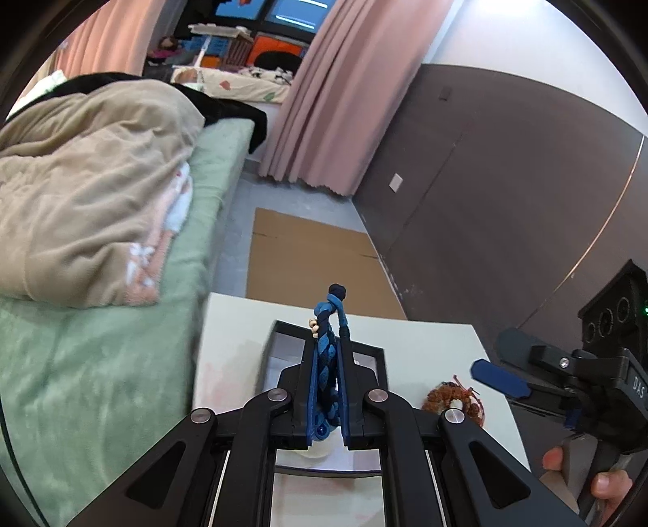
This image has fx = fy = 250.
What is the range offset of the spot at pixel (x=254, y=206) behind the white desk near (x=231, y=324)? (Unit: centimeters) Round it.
101 cm
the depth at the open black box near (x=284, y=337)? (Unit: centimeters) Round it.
21 cm
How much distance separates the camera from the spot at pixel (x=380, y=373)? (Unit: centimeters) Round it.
21 cm
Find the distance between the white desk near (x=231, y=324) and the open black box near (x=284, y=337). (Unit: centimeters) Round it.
7 cm
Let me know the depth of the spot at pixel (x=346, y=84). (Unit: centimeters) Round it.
112 cm
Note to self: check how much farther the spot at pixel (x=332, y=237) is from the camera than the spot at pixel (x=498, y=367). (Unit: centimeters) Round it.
115 cm
